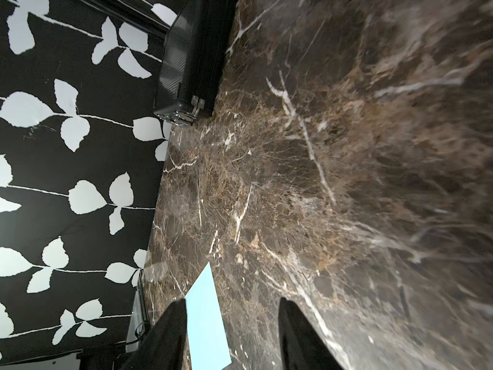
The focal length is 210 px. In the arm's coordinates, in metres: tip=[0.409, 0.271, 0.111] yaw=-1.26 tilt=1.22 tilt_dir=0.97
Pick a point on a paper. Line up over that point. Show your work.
Paper: pixel (208, 320)
Spot straight below the gripper: (348, 299)
Error right in the image ≈ -0.209 m
Error up in the image ≈ -0.040 m
Image right, in the arm's axes = (cos(yaw), sin(yaw)) = (cos(-1.26), sin(-1.26)) = (0.306, -0.952)
Image up, in the arm's axes = (-sin(yaw), cos(yaw)) = (0.952, 0.306)
Move = error right * image right + error up * image up = -0.209 * (0.306, -0.952) + (-0.040) * (0.952, 0.306) = (-0.102, 0.187) m
Target = tip + move = (0.409, 0.271) + (-0.102, 0.187) = (0.307, 0.458) m
Length of the move = sqrt((-0.102)^2 + 0.187^2) = 0.213 m
Lined up already (within 0.02 m)? 0.213 >= 0.02, so no
